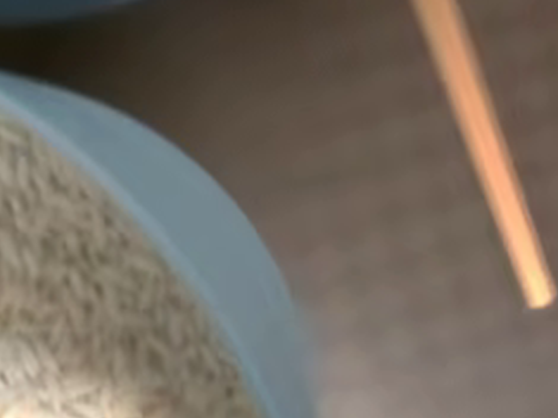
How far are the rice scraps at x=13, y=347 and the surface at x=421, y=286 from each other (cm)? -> 17.0 centimetres or so.
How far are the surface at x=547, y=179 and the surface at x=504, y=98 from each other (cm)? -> 3.3 centimetres or so.
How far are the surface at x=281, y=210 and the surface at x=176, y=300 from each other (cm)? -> 14.4 centimetres or so.
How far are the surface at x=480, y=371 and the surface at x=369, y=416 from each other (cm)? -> 4.3 centimetres or so.
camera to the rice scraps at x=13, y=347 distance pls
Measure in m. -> It's about 0.126 metres away.
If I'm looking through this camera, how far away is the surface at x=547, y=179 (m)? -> 0.271 metres, roughly.
